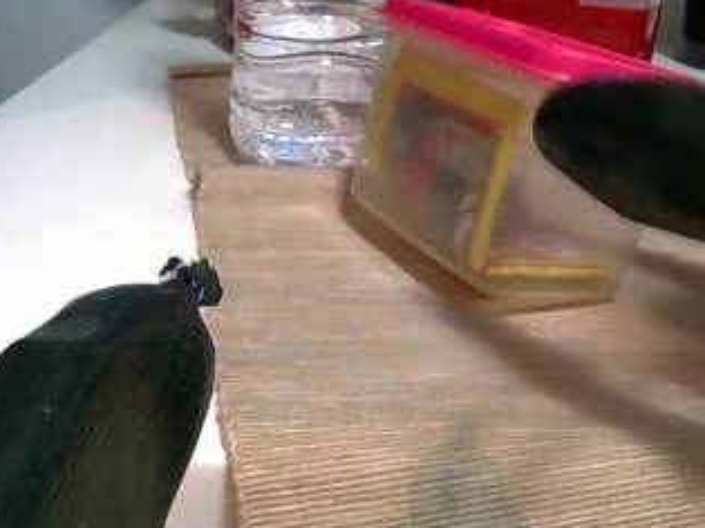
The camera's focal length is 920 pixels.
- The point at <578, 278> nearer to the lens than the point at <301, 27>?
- Yep
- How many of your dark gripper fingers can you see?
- Two fingers
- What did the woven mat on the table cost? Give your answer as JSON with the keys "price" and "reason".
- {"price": null, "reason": "The photo doesn't show what the mat cost."}
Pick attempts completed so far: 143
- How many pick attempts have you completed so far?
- I have completed 143 pick attempts so far.
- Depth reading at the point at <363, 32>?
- 32.3 cm
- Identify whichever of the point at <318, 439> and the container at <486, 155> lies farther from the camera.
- The container at <486, 155>
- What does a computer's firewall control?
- Incoming and outgoing network traffic
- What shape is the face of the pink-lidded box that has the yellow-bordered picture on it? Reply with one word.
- Rectangular
